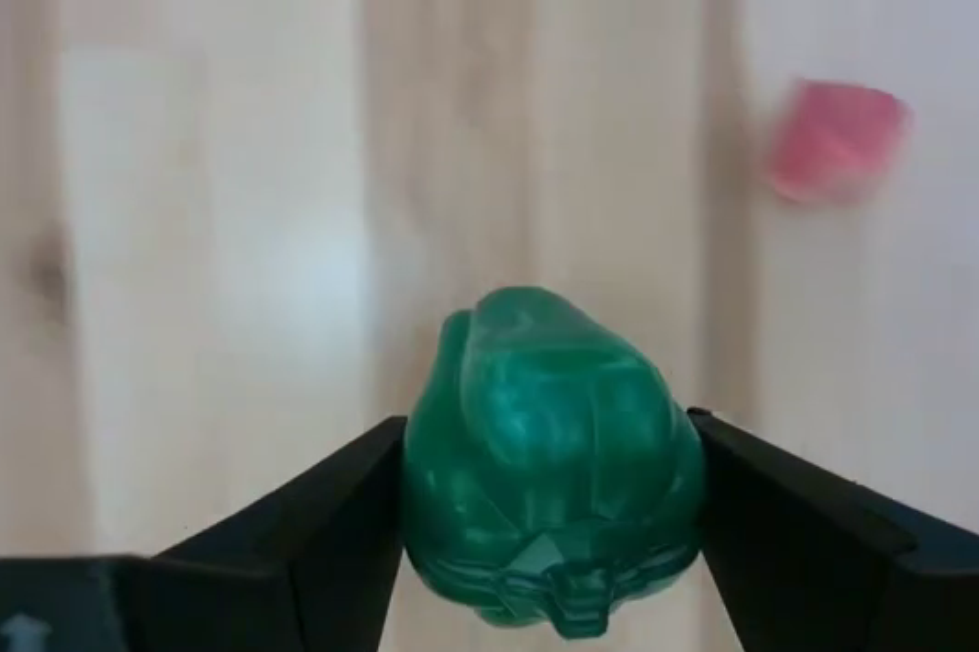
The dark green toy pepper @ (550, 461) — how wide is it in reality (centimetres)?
4.4 cm

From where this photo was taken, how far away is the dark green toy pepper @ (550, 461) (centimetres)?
7.7 cm

